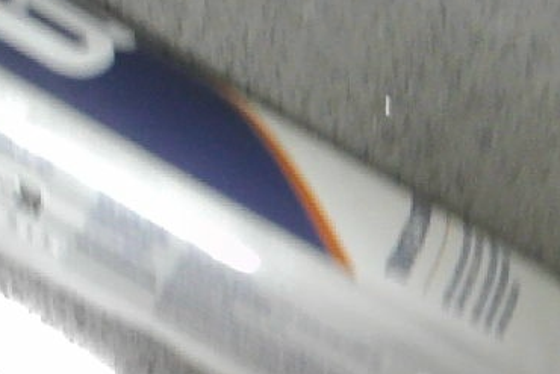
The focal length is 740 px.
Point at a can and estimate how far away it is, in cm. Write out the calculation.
Pixel: (121, 173)
Opposite edges: (161, 339), (286, 119)
Apparent span = sqrt((286 - 161)^2 + (339 - 119)^2) = 253 px
True span: about 6.6 cm
Distance from the camera = focal length * true span / apparent span = 740 * 6.6 / 253 = 19.3 cm
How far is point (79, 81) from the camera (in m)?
0.175
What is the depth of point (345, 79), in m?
0.255
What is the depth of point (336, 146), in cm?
25.4
